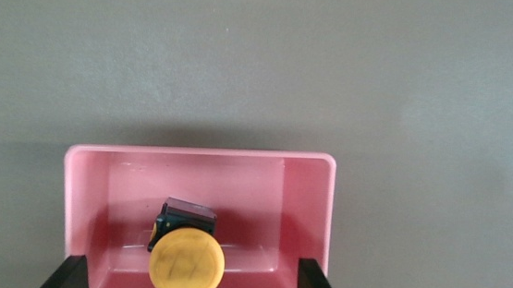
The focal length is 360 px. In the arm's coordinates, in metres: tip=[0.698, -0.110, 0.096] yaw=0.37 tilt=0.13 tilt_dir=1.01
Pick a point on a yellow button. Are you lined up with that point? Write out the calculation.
Yellow button: pixel (187, 260)
Going straight down, the gripper lands at: (194, 253)
Offset right in the image ~ -0.004 m
Offset up in the image ~ -0.004 m
Image right, in the arm's axes = (cos(yaw), sin(yaw)) = (cos(0.37), sin(0.37)) = (0.932, 0.362)
Image up, in the arm's axes = (-sin(yaw), cos(yaw)) = (-0.362, 0.932)
Move = offset right * image right + offset up * image up = -0.004 * (0.932, 0.362) + (-0.004) * (-0.362, 0.932) = (-0.002, -0.005) m
Target = tip + move = (0.698, -0.110) + (-0.002, -0.005) = (0.696, -0.115) m
Distance to move = sqrt((-0.002)**2 + (-0.005)**2) = 0.005 m
Lined up (within 0.02 m)? 0.005 < 0.02, so yes
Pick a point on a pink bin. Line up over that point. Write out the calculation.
Pink bin: pixel (269, 198)
Going straight down, the gripper lands at: (194, 253)
Offset right in the image ~ 0.059 m
Offset up in the image ~ 0.010 m
Image right, in the arm's axes = (cos(yaw), sin(yaw)) = (cos(0.37), sin(0.37)) = (0.932, 0.362)
Image up, in the arm's axes = (-sin(yaw), cos(yaw)) = (-0.362, 0.932)
Move = offset right * image right + offset up * image up = 0.059 * (0.932, 0.362) + 0.010 * (-0.362, 0.932) = (0.051, 0.031) m
Target = tip + move = (0.698, -0.110) + (0.051, 0.031) = (0.749, -0.079) m
Distance to move = sqrt(0.051**2 + 0.031**2) = 0.060 m
Already lined up (within 0.02 m)? 0.060 >= 0.02, so no
